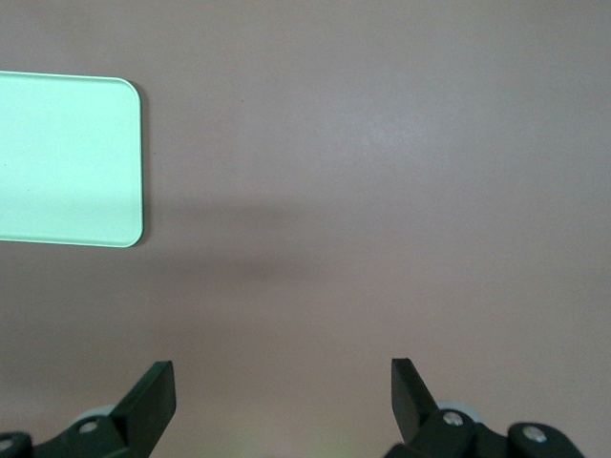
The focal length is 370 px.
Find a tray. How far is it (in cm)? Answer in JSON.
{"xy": [71, 150], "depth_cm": 58.3}
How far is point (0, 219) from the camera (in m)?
0.608
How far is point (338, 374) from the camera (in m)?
0.649
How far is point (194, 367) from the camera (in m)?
0.654
